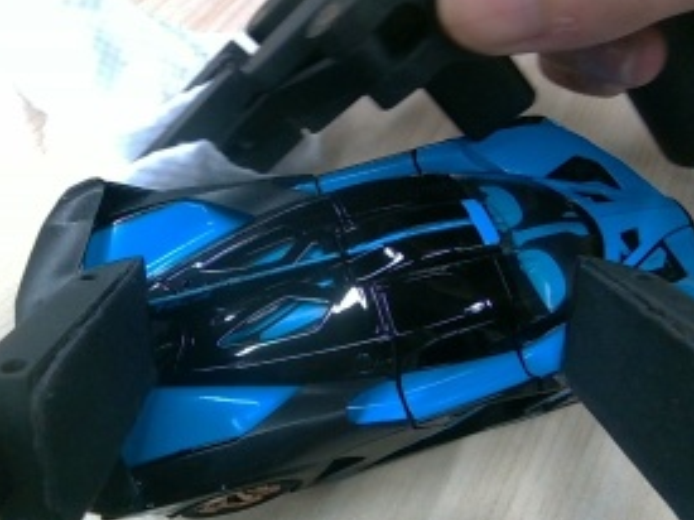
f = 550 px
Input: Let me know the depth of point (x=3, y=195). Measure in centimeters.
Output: 14.7
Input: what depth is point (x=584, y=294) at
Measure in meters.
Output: 0.087
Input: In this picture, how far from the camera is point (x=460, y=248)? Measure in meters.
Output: 0.107
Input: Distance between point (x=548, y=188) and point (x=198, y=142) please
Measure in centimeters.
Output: 8.0
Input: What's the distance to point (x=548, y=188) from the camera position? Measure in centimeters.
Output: 12.7
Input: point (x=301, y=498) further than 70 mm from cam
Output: Yes.
